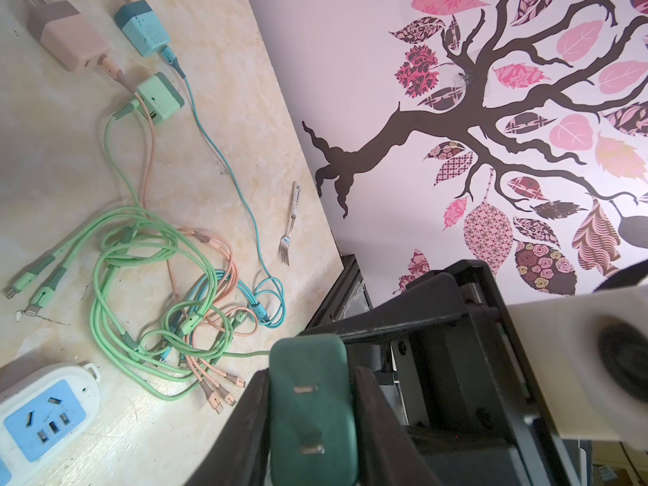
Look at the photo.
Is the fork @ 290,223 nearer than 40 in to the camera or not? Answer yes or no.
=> Yes
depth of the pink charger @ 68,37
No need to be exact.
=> Looks like 9 in.
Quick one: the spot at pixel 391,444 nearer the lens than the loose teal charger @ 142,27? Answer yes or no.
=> Yes
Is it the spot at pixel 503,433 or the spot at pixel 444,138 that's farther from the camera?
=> That would be the spot at pixel 444,138.
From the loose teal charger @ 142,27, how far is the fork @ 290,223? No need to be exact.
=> Roughly 13 in.
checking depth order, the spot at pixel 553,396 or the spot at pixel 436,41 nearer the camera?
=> The spot at pixel 553,396 is closest.
